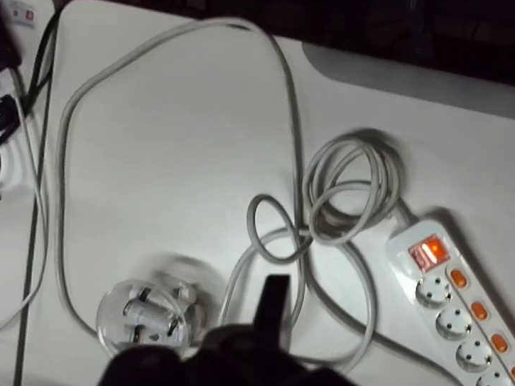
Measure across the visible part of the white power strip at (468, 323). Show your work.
Real size: about 8.0 cm
Opposite edges: (435, 346), (496, 306)
Size in pixels = sqrt((496 - 435)^2 + (346 - 306)^2) = 73 px
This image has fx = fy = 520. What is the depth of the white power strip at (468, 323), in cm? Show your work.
Distance from the camera = focal length * real size / size in pixels = 520 * 8.0 / 73 = 57.0 cm
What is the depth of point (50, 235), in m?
0.703
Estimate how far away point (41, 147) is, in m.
0.686
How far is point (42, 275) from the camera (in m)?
0.718
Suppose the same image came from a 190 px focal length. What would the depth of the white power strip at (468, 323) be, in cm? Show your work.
Distance from the camera = focal length * real size / size in pixels = 190 * 8.0 / 73 = 20.8 cm
